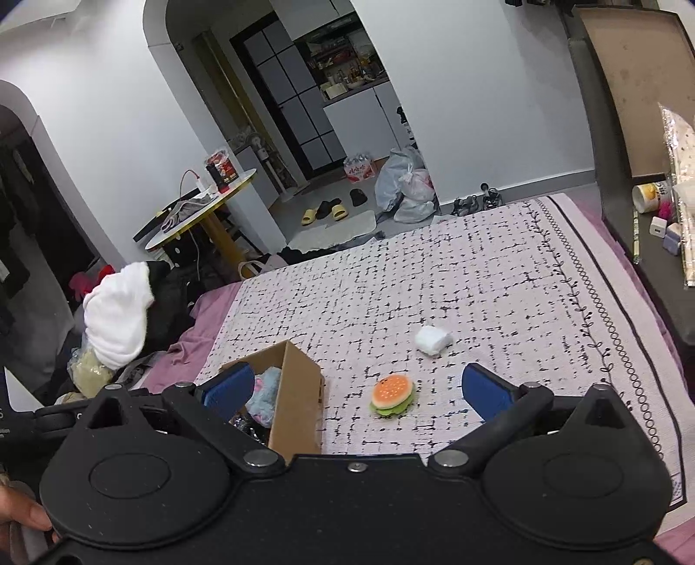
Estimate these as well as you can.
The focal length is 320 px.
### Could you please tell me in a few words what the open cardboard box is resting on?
On the patterned white cover

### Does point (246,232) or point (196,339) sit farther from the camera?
Point (246,232) is the farther one.

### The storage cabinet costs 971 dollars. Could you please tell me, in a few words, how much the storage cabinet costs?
971 dollars

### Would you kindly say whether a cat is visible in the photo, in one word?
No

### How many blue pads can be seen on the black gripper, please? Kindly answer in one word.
Two

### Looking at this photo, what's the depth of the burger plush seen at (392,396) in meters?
Close to 0.40 metres.

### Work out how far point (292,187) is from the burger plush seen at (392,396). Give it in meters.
They're about 3.44 metres apart.

